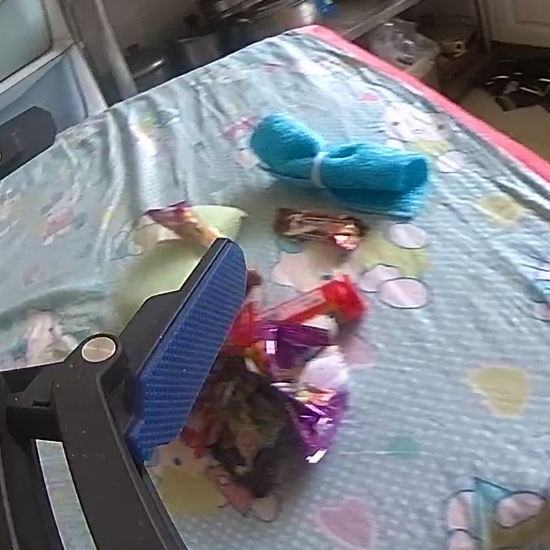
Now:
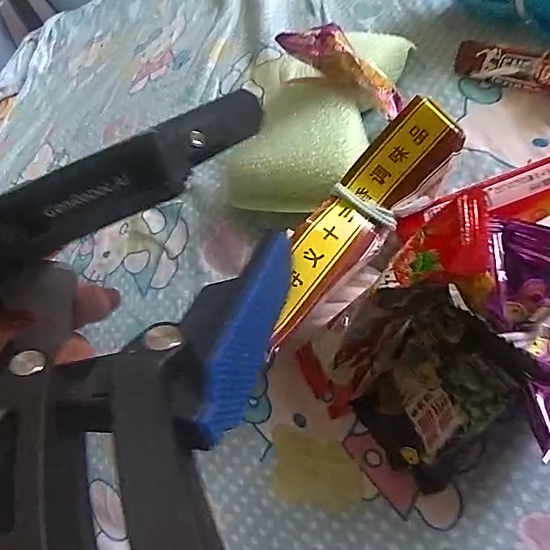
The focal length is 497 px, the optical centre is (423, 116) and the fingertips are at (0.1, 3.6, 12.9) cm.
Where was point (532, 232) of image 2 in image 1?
[302, 330]
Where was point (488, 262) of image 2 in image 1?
[254, 341]
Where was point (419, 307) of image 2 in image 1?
[234, 374]
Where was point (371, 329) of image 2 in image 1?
[209, 389]
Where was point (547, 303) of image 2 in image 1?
[308, 370]
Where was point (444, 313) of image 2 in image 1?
[246, 376]
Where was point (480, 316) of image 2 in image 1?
[263, 375]
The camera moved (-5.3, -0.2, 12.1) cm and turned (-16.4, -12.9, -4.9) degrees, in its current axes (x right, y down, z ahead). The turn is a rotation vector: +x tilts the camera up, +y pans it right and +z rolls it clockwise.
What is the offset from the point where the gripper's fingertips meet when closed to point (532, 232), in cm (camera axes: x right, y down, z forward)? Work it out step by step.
Same point in image 1: (302, 330)
Lens distortion: too large to triangulate
Depth by eye ≈ 15.3 cm
Right of the camera ≈ 3.5 cm
Down from the camera ≈ 3.7 cm
From the fingertips = (right, down, depth) − fingertips = (3.5, 3.7, 15.3) − (0.1, 3.6, 12.9) = (3.4, 0.1, 2.4) cm
Would the fingertips close on that exact spot? no
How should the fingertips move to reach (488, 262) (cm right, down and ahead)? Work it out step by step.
Same point in image 1: (254, 341)
Lens distortion: too large to triangulate
Depth by eye ≈ 12.6 cm
Right of the camera = (x − centre x) × depth ÷ focal length = (488 − 423) × 12.6 ÷ 497 = 1.6 cm
Down from the camera = (y − centre y) × depth ÷ focal length = (262 − 116) × 12.6 ÷ 497 = 3.7 cm
From the fingertips = (right, down, depth) − fingertips = (1.6, 3.7, 12.6) − (0.1, 3.6, 12.9) = (1.5, 0.1, -0.3) cm
Would the fingertips close on that exact spot? yes
